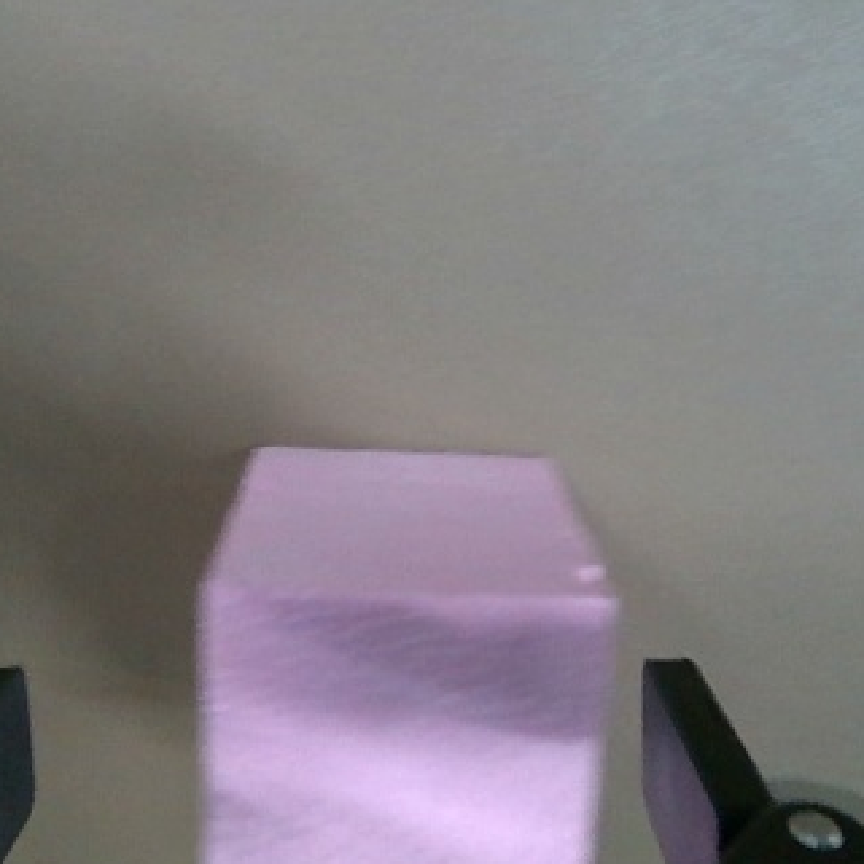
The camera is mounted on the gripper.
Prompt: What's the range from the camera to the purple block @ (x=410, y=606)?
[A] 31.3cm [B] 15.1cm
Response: [B] 15.1cm

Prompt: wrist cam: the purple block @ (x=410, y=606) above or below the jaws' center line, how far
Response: up: 1.7cm

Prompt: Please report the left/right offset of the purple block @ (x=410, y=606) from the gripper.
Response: right: 1.1cm

